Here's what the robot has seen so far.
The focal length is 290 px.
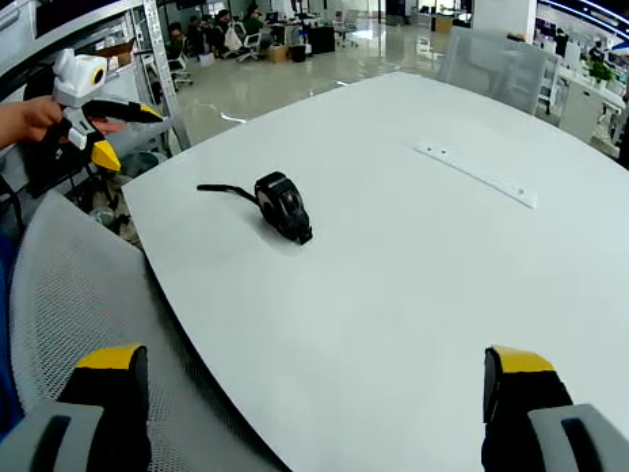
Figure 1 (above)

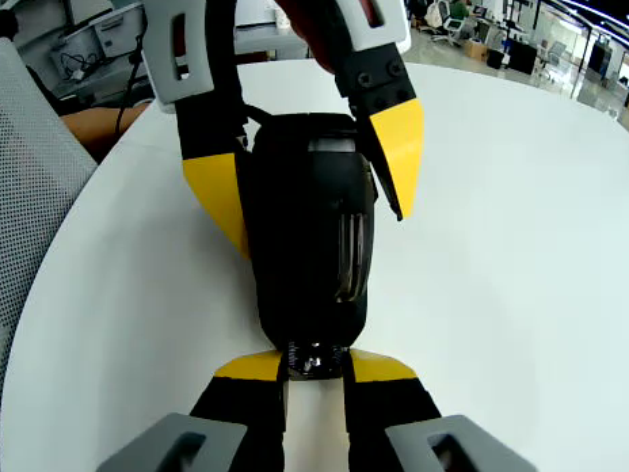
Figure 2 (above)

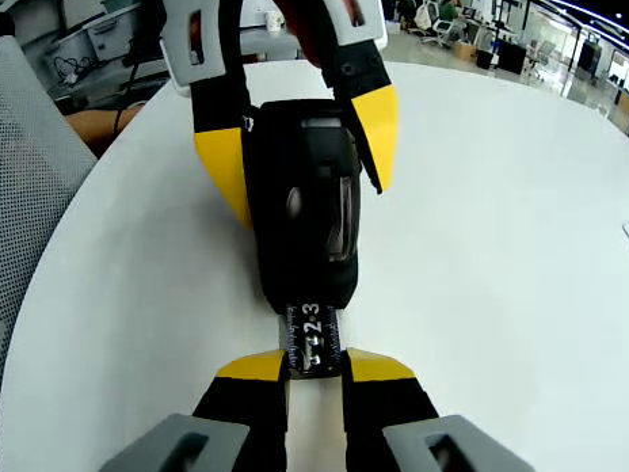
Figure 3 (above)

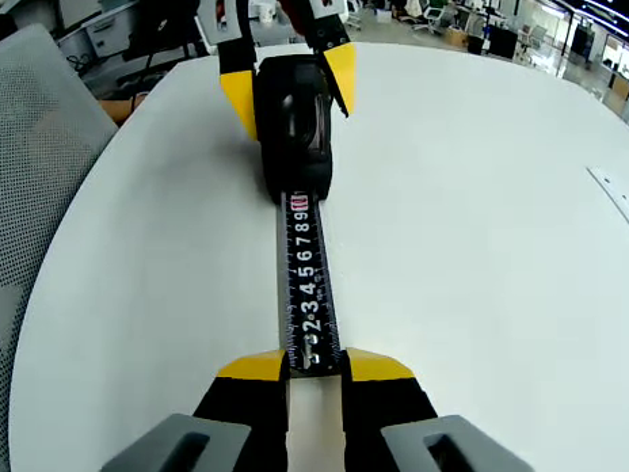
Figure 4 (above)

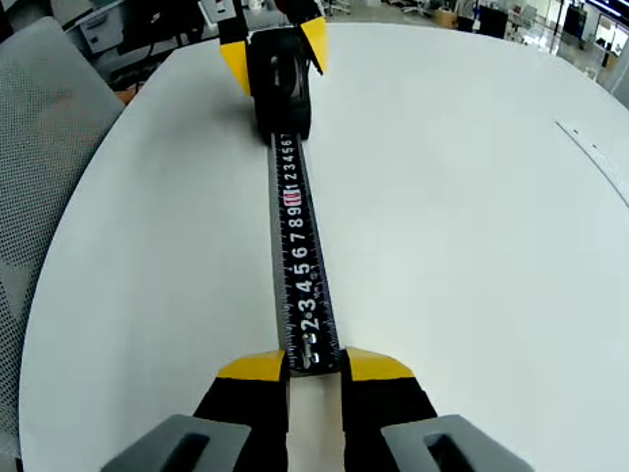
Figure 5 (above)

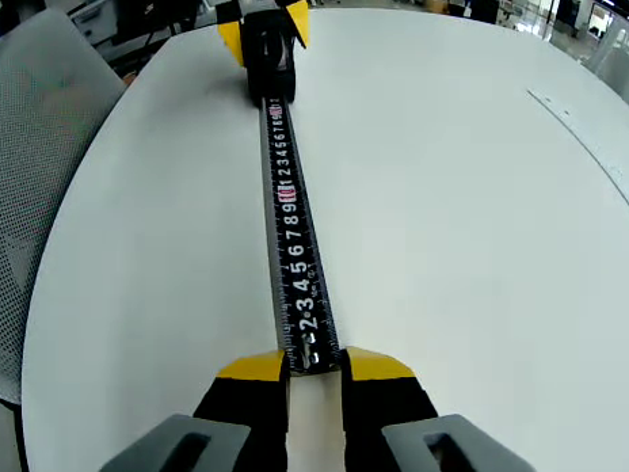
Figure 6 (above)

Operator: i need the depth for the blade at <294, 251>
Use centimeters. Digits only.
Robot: 15.1
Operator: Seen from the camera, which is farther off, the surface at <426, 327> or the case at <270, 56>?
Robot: case at <270, 56>
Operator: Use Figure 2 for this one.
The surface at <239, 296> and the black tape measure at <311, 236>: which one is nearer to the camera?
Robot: black tape measure at <311, 236>
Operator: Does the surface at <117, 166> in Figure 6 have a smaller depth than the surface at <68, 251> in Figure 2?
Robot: No
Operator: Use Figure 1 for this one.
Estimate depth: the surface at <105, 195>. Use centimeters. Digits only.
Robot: 102.3
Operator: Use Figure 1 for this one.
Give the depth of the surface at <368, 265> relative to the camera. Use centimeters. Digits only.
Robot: 39.5
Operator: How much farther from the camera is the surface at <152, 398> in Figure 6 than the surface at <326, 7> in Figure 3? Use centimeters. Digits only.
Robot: 2.4
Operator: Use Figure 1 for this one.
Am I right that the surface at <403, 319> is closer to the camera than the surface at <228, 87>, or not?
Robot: Yes
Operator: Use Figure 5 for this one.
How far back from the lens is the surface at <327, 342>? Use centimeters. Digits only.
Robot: 11.8
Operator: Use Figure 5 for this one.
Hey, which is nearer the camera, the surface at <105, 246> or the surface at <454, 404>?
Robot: surface at <454, 404>
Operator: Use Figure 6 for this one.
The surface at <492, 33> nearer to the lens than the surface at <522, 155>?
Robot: No
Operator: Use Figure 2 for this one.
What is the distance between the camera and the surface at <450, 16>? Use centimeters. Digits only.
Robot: 345.5
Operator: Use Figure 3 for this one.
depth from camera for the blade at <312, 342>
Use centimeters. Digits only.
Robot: 11.7
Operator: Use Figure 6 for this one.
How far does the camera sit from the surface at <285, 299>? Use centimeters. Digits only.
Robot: 13.2
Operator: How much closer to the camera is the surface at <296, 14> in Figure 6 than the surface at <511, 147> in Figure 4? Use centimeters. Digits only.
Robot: 3.8
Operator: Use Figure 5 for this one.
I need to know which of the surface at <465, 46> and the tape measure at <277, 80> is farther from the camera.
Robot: surface at <465, 46>
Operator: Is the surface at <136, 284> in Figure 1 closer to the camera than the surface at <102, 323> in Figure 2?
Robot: No
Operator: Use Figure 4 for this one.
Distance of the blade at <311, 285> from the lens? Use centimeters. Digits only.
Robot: 13.9
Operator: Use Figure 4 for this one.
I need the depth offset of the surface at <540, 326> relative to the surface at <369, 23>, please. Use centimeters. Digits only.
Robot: -392.3
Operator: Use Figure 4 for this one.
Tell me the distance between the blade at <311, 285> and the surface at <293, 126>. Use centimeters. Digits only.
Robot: 8.9
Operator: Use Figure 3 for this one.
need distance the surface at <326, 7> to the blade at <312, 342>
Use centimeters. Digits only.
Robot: 14.3
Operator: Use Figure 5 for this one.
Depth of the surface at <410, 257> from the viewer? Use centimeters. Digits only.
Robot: 16.2
